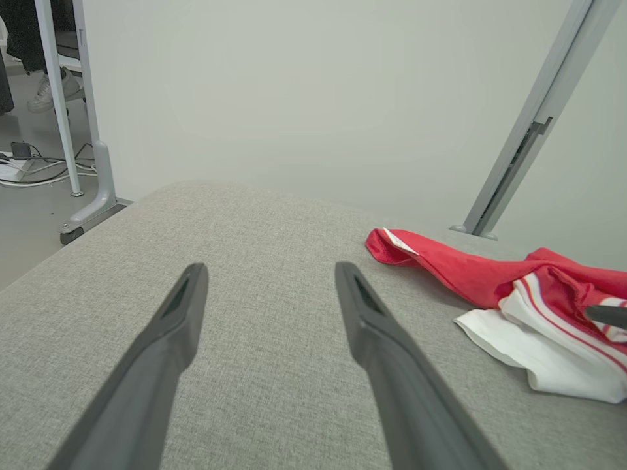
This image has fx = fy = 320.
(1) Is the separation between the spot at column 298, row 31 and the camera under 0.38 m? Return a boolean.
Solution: False
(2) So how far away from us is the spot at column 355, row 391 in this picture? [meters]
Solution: Looks like 0.207 m.
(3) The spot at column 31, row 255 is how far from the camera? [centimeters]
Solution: That's 81.4 cm.
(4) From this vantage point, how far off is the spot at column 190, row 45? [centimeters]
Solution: It's 66.5 cm away.
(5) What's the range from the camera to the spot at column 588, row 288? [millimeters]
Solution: Approximately 260 mm.
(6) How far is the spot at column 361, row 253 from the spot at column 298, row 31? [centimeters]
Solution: That's roughly 52.2 cm.
